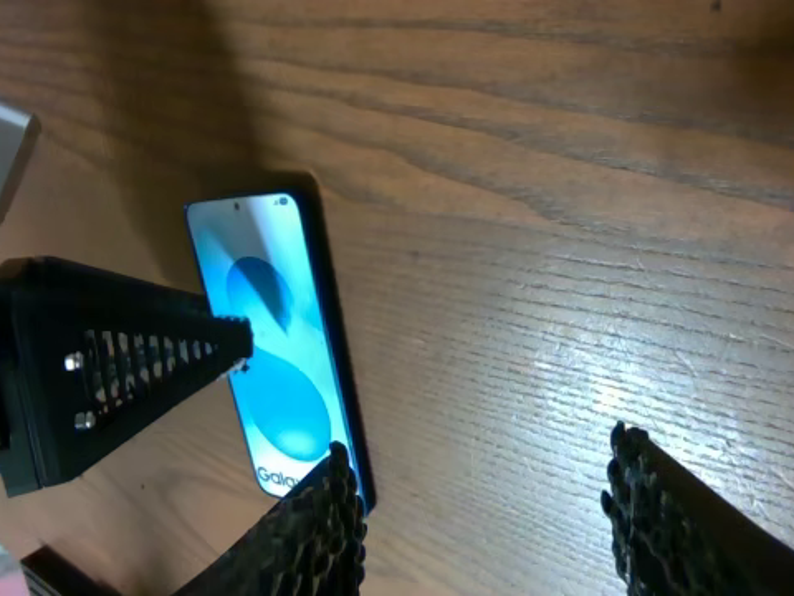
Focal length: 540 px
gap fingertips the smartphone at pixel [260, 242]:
17.3 centimeters.
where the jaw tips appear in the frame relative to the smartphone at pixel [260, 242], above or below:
Below.
